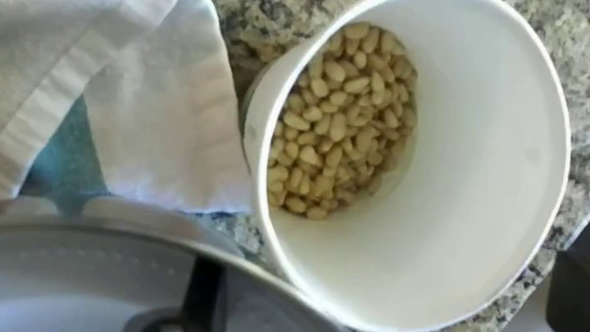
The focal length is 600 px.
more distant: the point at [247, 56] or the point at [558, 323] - The point at [247, 56].
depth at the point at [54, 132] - 22 centimetres.
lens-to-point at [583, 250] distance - 31 centimetres.
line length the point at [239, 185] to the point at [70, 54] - 8 centimetres.
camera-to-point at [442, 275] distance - 18 centimetres.
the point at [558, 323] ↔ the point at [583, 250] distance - 17 centimetres.
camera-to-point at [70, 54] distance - 21 centimetres.
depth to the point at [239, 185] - 23 centimetres.
